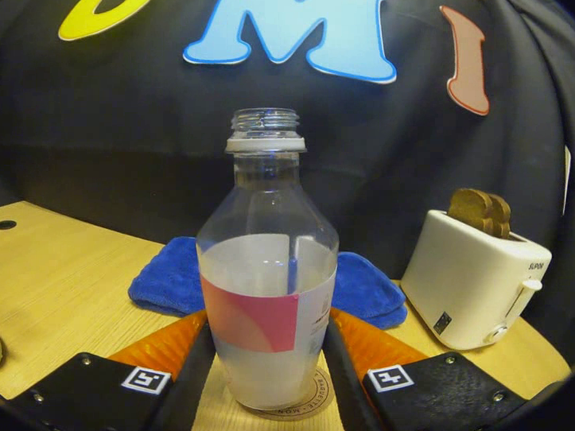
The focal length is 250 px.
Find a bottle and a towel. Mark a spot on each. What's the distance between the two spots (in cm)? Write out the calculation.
Bottle: pixel (266, 237), depth ≈ 8.1 cm
Towel: pixel (164, 290), depth ≈ 25.5 cm
Offset in the image plane ≈ 15.4 cm
Depth offset = 25.5 - 8.1 = 17.4 cm
Total distance = √(offset in the image plane² + depth offset²) = √(15.4² + 17.4²) = 23.2 cm
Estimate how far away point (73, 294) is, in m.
0.23
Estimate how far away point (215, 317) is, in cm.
8.9
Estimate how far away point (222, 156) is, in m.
0.39
